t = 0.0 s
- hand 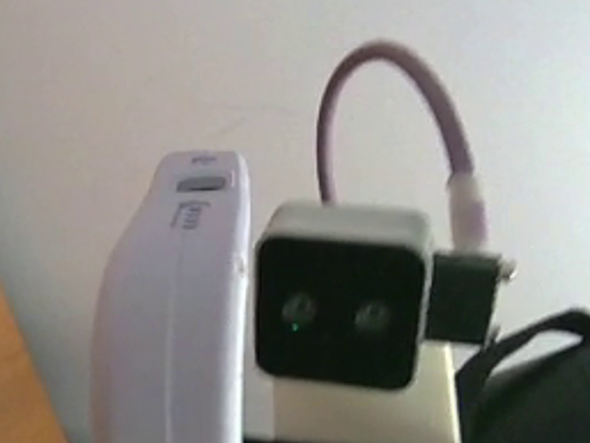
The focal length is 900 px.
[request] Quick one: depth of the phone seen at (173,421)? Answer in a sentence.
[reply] The distance from the camera to the phone seen at (173,421) is 67 mm.
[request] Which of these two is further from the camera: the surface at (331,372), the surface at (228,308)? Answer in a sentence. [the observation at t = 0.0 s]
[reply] Of the surface at (331,372) and the surface at (228,308), the one sitting further away is the surface at (331,372).
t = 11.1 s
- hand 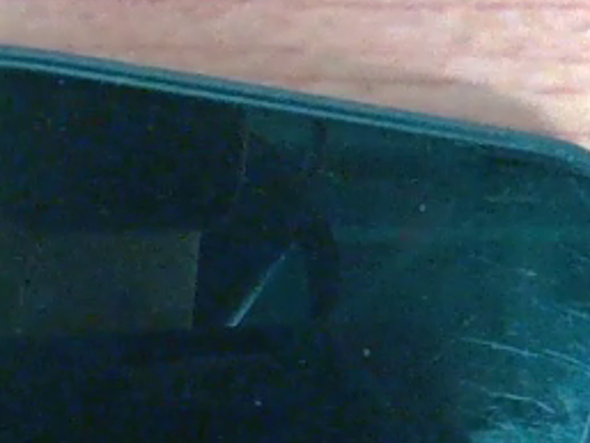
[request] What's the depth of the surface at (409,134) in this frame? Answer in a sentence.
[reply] The distance from the camera to the surface at (409,134) comes out to 86 mm.
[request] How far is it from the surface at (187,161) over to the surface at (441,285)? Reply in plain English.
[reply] Straight-line distance, the surface at (187,161) to the surface at (441,285): 27 mm.
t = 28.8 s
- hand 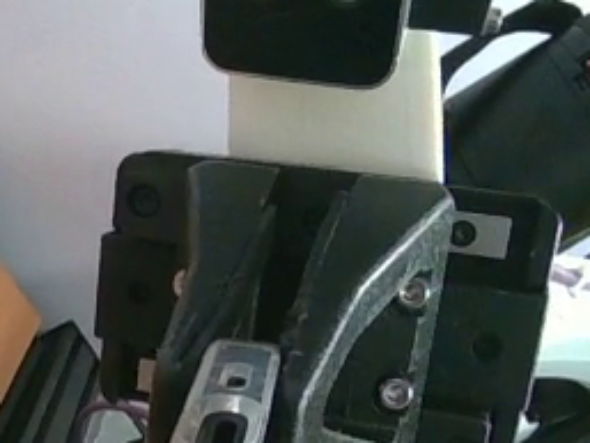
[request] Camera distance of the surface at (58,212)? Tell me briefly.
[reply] The depth of the surface at (58,212) is 779 mm.
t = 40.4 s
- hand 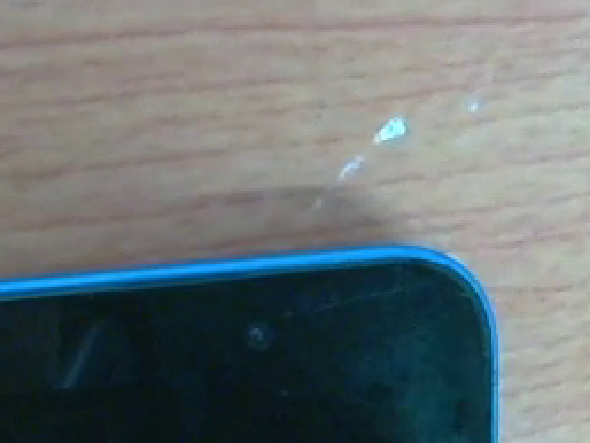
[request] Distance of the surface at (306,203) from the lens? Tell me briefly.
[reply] The depth of the surface at (306,203) is 107 mm.
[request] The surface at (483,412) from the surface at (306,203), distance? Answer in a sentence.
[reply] Measured point to point, the surface at (483,412) and the surface at (306,203) are 31 mm apart.
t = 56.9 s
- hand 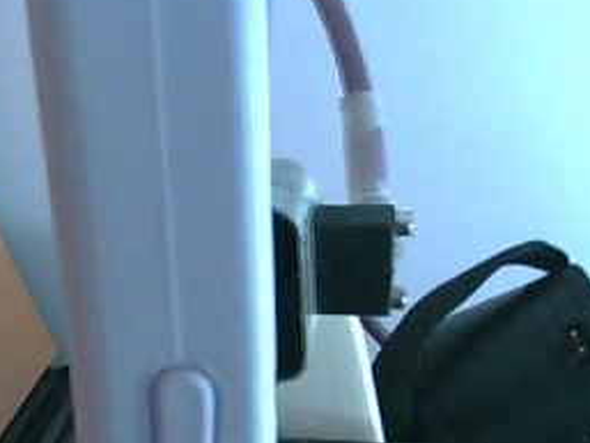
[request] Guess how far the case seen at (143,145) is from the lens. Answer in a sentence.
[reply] By my estimate, the case seen at (143,145) is 46 mm from the camera.
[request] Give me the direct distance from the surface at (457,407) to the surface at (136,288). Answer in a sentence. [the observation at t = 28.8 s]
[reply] The straight-line distance between the surface at (457,407) and the surface at (136,288) is 81 mm.
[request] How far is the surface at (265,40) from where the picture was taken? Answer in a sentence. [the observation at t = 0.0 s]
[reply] From the lens, the surface at (265,40) is about 760 mm away.
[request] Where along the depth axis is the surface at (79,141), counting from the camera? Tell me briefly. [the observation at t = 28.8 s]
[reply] The camera depth at the surface at (79,141) is 761 mm.
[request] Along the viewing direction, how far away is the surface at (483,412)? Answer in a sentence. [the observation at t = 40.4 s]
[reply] The camera sees the surface at (483,412) at a depth of 104 mm.
